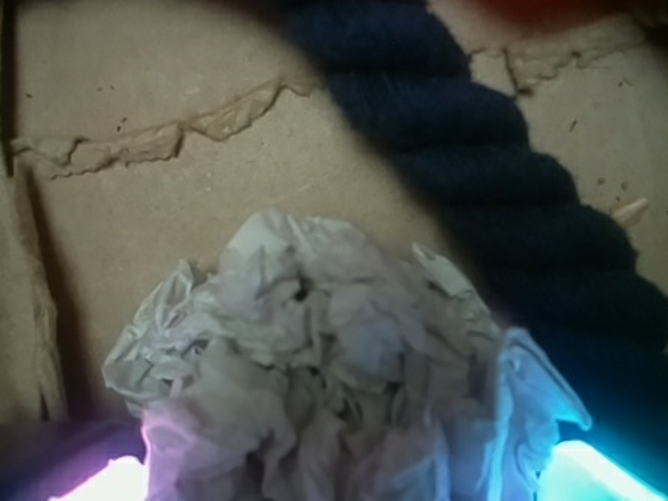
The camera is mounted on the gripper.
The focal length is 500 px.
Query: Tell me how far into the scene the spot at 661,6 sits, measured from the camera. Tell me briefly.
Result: It's roughly 0.072m from the lens.
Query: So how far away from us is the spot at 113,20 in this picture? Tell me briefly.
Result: That's 0.076m.
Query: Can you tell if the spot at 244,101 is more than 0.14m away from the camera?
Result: no
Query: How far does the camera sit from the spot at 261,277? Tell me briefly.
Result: 0.069m.
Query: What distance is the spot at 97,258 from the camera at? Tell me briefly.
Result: It's 0.075m away.
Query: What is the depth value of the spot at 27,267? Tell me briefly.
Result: It's 0.074m away.
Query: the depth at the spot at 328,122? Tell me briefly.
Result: The depth is 0.075m.
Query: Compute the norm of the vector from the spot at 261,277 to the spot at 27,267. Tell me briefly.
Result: About 0.037m, straight-line.
